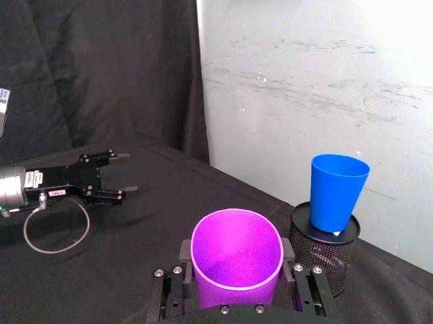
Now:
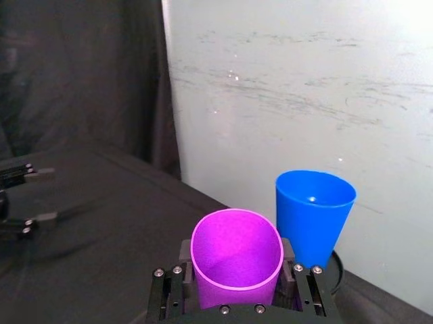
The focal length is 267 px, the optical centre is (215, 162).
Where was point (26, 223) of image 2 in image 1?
[118, 192]
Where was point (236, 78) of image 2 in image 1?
[264, 80]
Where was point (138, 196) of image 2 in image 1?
[184, 181]
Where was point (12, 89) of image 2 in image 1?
[74, 90]
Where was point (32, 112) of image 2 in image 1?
[88, 110]
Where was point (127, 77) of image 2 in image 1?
[165, 78]
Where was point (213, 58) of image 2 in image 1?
[243, 61]
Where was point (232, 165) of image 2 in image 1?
[258, 158]
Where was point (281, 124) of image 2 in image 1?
[304, 121]
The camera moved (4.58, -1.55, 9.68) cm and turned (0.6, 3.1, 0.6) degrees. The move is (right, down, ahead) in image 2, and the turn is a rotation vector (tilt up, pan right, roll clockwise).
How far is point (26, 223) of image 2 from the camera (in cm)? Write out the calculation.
In image 1: (118, 192)
Lens distortion: small
Corrected for the turn = (118, 192) rotated by (-0.6, -3.1, -0.6) degrees = (102, 197)
Parallax in x = 102 − 26 = 76 px
Pixels from centre = 102 − 215 = -113 px
Depth = (focal length × move right − pixels from centre × move ahead) / parallax = (267 × 4.58 − (-113) × 9.68) / 76 = (1222.86 − (-1093.84)) / 76 = 2316.7 / 76 = 30.5 cm
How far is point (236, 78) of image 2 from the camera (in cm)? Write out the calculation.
In image 1: (264, 80)
Lens distortion: small
Corrected for the turn = (264, 80) rotated by (-0.6, -3.1, -0.6) degrees = (248, 83)
Parallax in x = 248 − 236 = 12 px
Pixels from centre = 248 − 215 = 33 px
Depth = (focal length × move right − pixels from centre × move ahead) / parallax = (267 × 4.58 − 33 × 9.68) / 12 = (1222.86 − 319.44) / 12 = 903.42 / 12 = 75.3 cm
